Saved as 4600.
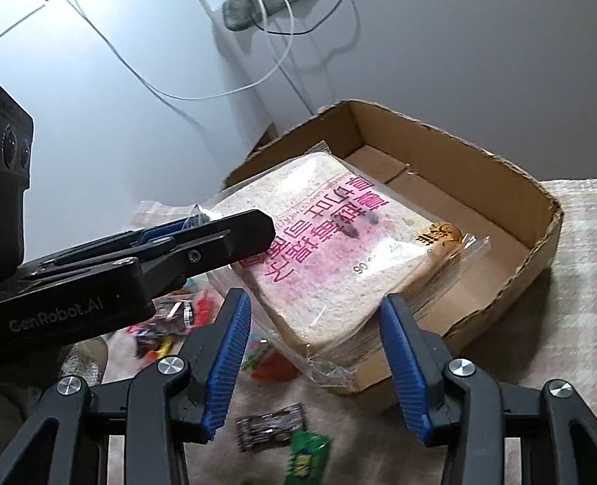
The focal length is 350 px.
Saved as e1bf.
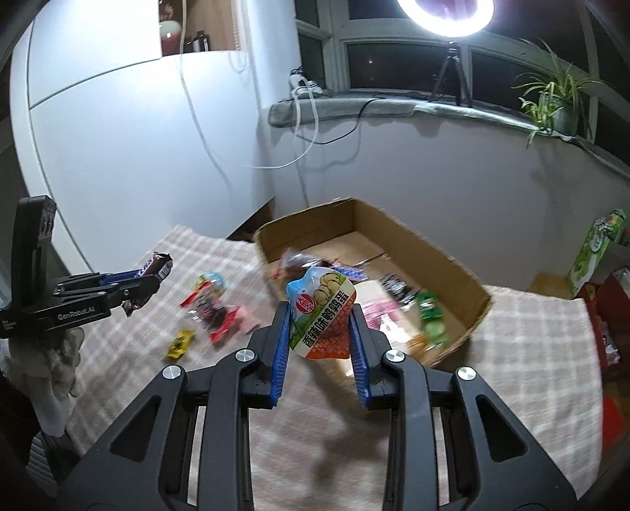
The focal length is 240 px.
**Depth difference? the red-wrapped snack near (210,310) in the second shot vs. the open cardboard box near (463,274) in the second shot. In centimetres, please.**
3.8 cm.

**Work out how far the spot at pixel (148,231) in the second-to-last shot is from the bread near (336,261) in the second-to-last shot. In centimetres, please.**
10.6 cm.

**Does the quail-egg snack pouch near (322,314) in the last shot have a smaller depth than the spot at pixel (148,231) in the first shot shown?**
Yes.

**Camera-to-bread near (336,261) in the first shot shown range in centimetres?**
13.0 cm.

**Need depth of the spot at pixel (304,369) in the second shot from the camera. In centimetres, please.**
22.4 cm.

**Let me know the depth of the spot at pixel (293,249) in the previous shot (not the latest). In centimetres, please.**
14.0 cm.

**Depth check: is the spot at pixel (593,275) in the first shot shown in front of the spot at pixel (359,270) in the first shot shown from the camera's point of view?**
No.

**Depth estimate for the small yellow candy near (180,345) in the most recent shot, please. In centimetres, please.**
24.3 cm.

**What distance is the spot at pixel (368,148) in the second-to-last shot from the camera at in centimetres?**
36.4 cm.

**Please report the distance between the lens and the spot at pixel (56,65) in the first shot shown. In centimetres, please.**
39.6 cm.

